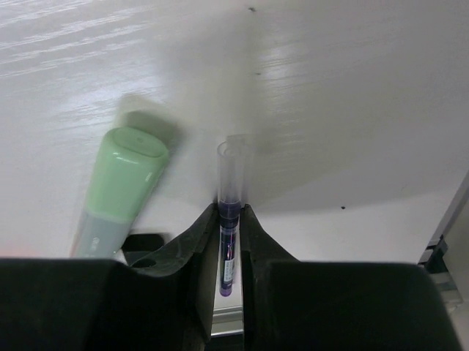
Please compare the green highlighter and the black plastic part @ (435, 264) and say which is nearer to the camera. the green highlighter
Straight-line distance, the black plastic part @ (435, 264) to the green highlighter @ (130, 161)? 0.306 m
